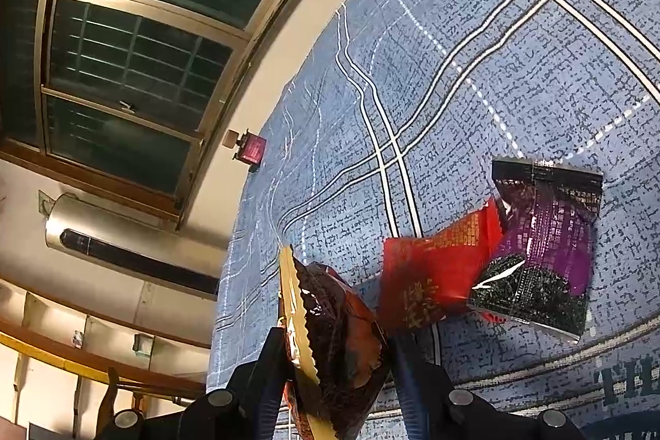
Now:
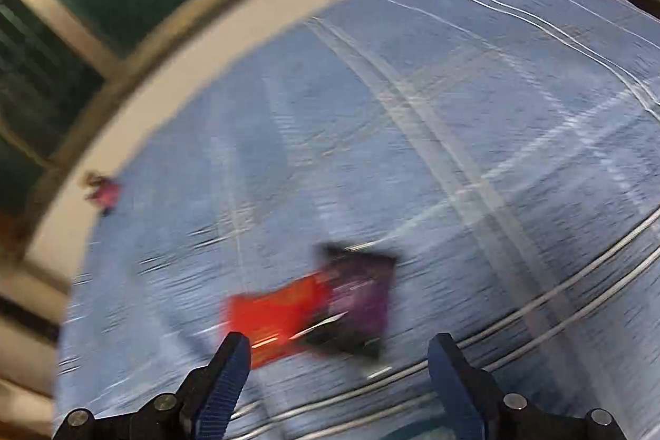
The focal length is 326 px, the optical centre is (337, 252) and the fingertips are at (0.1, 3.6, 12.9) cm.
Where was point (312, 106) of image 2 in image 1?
[454, 6]
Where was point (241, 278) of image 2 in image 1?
[399, 217]
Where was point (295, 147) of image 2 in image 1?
[445, 55]
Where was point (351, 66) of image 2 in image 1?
out of view
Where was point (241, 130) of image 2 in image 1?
[377, 51]
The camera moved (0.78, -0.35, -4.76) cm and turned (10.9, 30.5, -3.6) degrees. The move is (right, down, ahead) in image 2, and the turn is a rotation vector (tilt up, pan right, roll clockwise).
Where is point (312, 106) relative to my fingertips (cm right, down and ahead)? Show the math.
Match in image 1: (454, 6)
Lens distortion: too large to triangulate
Estimated depth: about 24.0 cm
Right of the camera: about -2.0 cm
Down from the camera: about -11.7 cm
Offset = (right, down, depth) - fingertips = (-2.0, -11.7, 24.0) - (0.1, 3.6, 12.9) = (-2.1, -15.3, 11.1) cm
Would the fingertips close on that exact spot? no
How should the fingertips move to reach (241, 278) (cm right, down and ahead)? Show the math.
Match in image 1: (399, 217)
Lens distortion: too large to triangulate
Estimated depth: about 22.4 cm
Right of the camera: about -6.8 cm
Down from the camera: about 1.8 cm
Offset = (right, down, depth) - fingertips = (-6.8, 1.8, 22.4) - (0.1, 3.6, 12.9) = (-6.9, -1.8, 9.5) cm
Would the fingertips close on that exact spot? no
